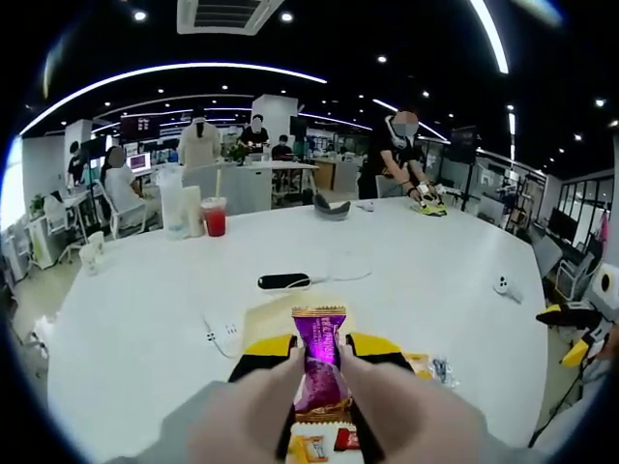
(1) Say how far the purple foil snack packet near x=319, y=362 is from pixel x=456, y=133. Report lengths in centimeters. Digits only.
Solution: 226.3
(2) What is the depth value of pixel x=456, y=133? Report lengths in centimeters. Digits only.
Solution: 147.8
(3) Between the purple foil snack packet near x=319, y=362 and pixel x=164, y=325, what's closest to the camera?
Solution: purple foil snack packet near x=319, y=362
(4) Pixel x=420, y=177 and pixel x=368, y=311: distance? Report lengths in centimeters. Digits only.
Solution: 137.9
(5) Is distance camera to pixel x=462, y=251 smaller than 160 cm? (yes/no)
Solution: Yes
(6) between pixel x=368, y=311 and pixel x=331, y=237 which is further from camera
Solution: pixel x=331, y=237
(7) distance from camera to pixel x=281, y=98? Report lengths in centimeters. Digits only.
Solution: 467.1
